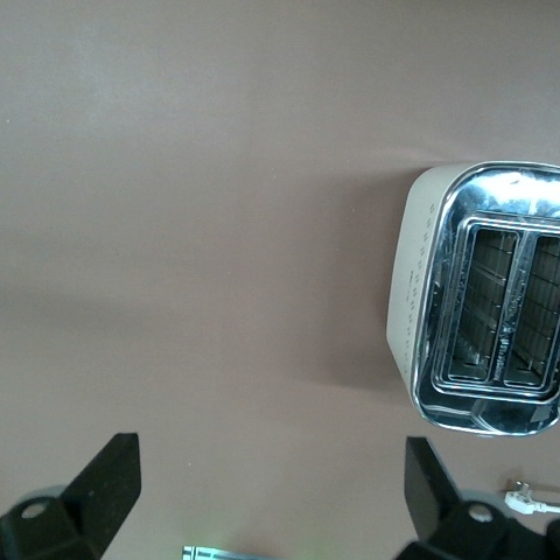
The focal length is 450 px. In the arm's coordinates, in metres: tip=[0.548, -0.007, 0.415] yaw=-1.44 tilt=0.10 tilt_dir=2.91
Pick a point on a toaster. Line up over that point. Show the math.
Toaster: pixel (504, 247)
Spot straight below the gripper: (305, 260)
Gap right in the image ~ 0.186 m
Gap up in the image ~ 0.035 m
Image right, in the arm's axes = (cos(yaw), sin(yaw)) = (cos(-1.44), sin(-1.44)) = (0.130, -0.991)
Image up, in the arm's axes = (-sin(yaw), cos(yaw)) = (0.991, 0.130)
Move = gap right * image right + gap up * image up = 0.186 * (0.130, -0.991) + 0.035 * (0.991, 0.130) = (0.059, -0.180) m
Target = tip + move = (0.548, -0.007) + (0.059, -0.180) = (0.607, -0.187) m
Distance to move = sqrt(0.059**2 + (-0.180)**2) = 0.189 m
Lined up to begin with (within 0.02 m)? 0.189 >= 0.02, so no
